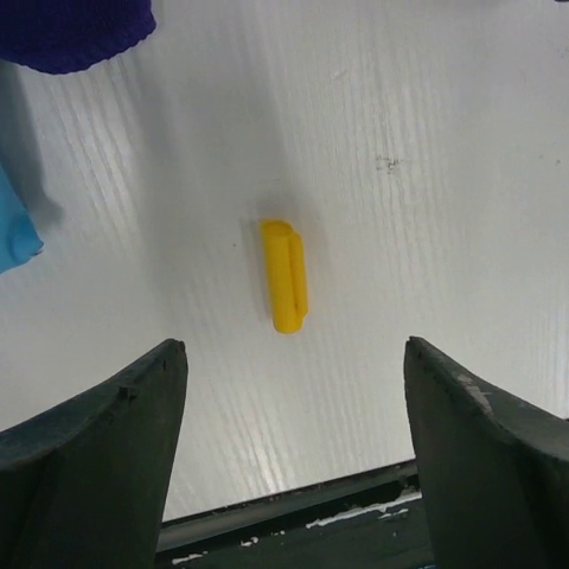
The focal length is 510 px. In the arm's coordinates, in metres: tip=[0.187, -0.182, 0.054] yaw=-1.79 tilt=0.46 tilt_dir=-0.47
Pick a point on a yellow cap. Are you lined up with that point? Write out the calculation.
Yellow cap: pixel (282, 242)
Going straight down, the gripper lands at: (280, 292)
Error right in the picture: about 0.001 m
Error up in the picture: about 0.019 m
Picture right, in the arm's axes = (cos(yaw), sin(yaw)) = (cos(-1.79), sin(-1.79)) = (-0.217, -0.976)
Picture up, in the arm's axes = (-sin(yaw), cos(yaw)) = (0.976, -0.217)
Move = error right * picture right + error up * picture up = 0.001 * (-0.217, -0.976) + 0.019 * (0.976, -0.217) = (0.018, -0.005) m
Goal = tip + move = (0.187, -0.182) + (0.018, -0.005) = (0.205, -0.187) m
Distance to move = sqrt(0.018^2 + (-0.005)^2) = 0.019 m
Lined up (within 0.02 m)? 0.019 < 0.02, so yes
